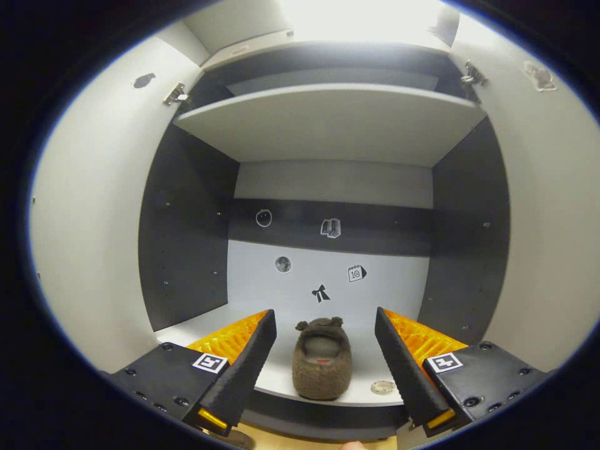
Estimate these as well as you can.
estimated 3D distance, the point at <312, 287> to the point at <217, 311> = 0.257 m.
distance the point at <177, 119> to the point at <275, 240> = 0.373 m.
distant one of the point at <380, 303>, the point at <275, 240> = The point at <275, 240>.
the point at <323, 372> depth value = 0.162 m.
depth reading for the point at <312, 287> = 0.441 m.
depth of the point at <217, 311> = 0.440 m.
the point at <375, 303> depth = 0.398 m.
